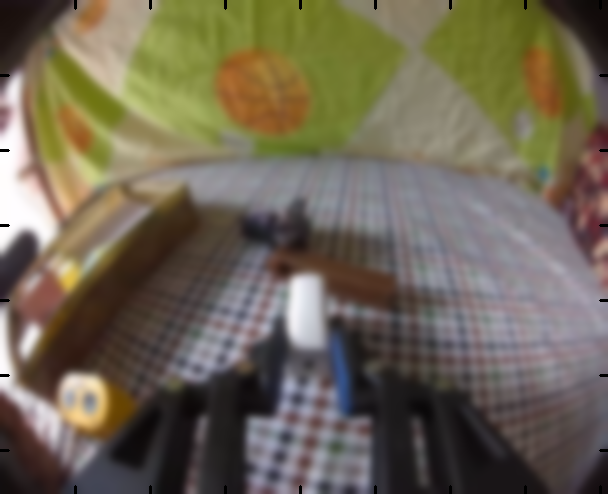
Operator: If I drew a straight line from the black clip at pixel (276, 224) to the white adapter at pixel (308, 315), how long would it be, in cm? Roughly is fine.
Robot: Around 8 centimetres.
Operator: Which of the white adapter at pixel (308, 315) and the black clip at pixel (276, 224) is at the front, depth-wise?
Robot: The white adapter.
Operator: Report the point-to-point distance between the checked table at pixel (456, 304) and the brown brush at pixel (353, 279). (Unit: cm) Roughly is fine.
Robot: Around 9 centimetres.
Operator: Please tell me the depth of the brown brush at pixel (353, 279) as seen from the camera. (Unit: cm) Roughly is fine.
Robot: Around 15 centimetres.
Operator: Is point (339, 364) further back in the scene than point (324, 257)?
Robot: No.
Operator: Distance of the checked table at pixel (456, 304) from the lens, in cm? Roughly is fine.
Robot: Around 16 centimetres.
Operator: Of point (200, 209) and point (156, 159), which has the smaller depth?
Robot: Point (200, 209).
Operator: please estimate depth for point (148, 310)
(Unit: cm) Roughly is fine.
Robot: Around 16 centimetres.
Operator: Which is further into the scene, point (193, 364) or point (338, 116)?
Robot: Point (338, 116).
